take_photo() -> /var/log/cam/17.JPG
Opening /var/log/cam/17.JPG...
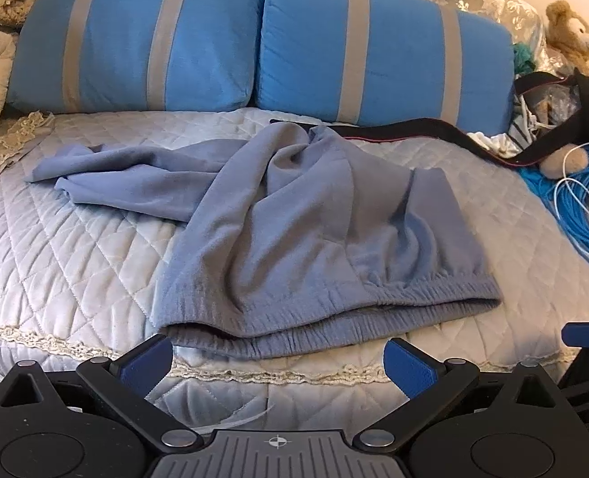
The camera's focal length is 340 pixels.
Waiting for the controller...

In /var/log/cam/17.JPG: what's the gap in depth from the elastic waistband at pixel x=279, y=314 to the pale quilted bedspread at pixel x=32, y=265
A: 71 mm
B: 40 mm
B
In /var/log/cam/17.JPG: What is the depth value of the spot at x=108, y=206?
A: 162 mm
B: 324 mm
B
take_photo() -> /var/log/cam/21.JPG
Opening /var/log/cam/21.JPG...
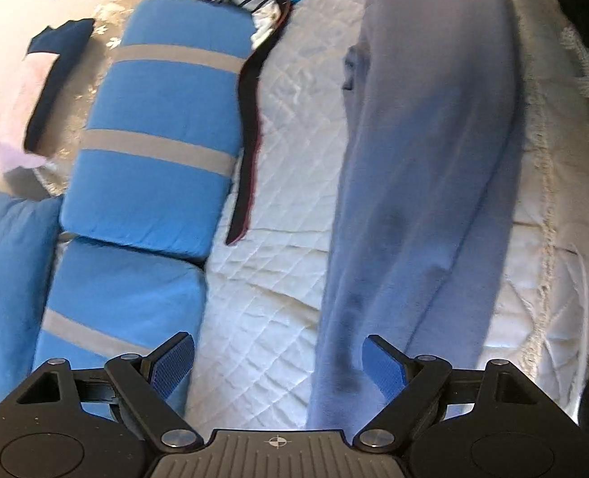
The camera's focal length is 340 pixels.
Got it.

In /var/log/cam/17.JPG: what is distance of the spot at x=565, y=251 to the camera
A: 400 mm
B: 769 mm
A
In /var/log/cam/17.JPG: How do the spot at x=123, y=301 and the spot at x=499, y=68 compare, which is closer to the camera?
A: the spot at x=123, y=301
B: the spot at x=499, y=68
A
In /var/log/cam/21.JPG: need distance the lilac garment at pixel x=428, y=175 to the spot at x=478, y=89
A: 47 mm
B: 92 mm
B
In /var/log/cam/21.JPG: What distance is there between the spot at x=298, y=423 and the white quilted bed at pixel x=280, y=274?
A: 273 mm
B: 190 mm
B
